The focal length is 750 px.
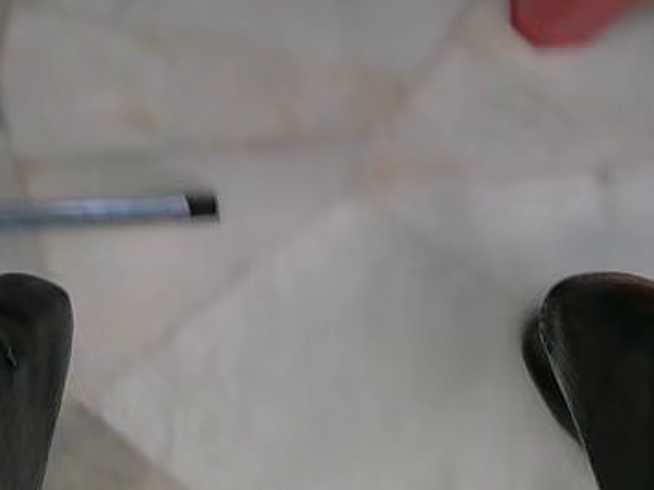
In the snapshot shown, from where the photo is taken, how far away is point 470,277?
24.83 inches

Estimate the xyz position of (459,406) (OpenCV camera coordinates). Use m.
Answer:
(0.110, 0.135, 0.634)

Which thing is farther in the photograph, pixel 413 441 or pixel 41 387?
pixel 413 441

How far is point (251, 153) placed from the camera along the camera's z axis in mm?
649

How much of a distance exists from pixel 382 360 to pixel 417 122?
0.202m

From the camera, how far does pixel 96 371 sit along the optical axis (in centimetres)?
67.7

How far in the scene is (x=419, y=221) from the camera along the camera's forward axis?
0.634 meters

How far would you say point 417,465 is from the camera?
0.640 meters

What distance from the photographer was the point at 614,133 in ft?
2.017

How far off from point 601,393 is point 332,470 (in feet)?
1.931

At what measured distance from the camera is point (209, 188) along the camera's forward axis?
25.78 inches

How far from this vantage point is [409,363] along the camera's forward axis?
639 mm

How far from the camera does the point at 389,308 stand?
2.098 ft

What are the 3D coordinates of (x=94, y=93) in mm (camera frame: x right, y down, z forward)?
(-212, -138, 665)

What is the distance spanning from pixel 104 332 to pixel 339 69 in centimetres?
31.8

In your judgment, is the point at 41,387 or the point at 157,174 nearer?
the point at 41,387

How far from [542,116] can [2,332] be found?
59.4 centimetres

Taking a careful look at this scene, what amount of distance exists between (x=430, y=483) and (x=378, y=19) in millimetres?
394

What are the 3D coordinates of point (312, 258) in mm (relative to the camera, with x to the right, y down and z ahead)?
(-14, 12, 647)

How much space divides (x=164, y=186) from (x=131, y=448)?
24.4 centimetres
